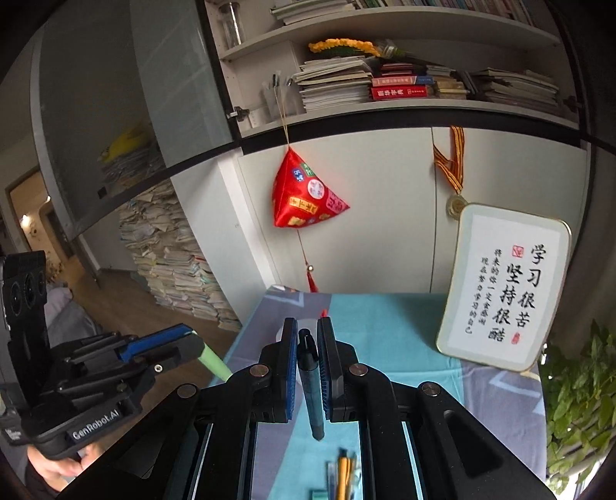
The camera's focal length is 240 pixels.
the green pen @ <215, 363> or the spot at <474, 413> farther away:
The spot at <474, 413>.
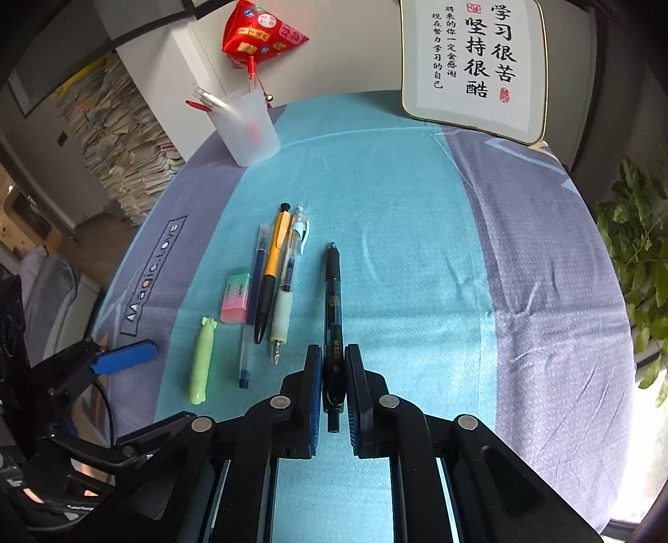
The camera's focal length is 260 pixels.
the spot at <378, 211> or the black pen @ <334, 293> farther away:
The spot at <378, 211>.
